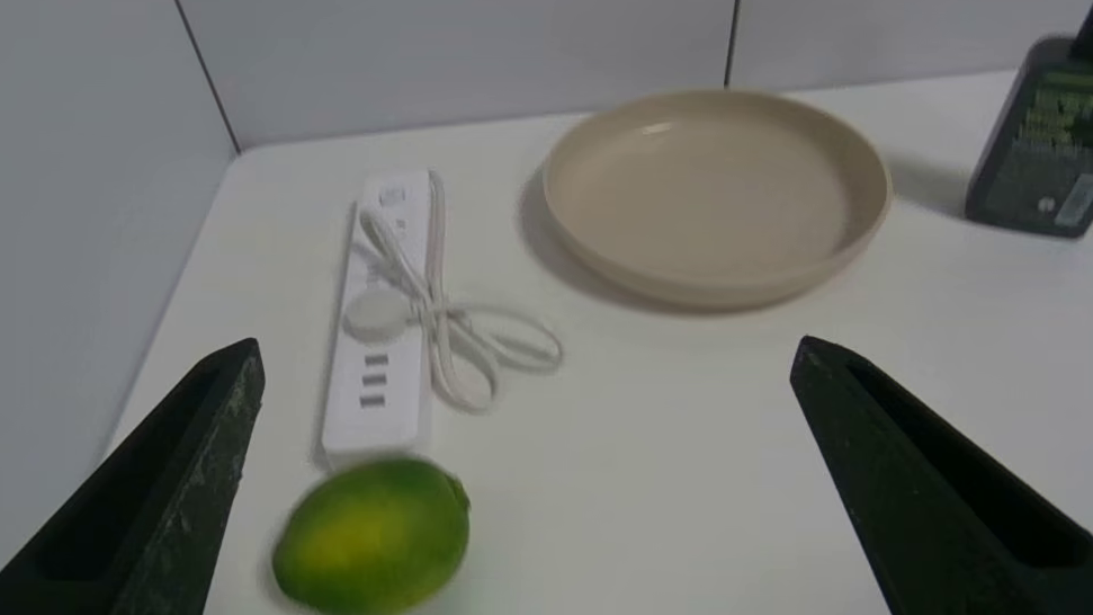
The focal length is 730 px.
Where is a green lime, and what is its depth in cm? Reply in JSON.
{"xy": [368, 553], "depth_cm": 29.5}
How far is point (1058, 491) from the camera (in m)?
0.324
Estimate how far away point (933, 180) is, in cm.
46.6
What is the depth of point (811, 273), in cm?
39.6
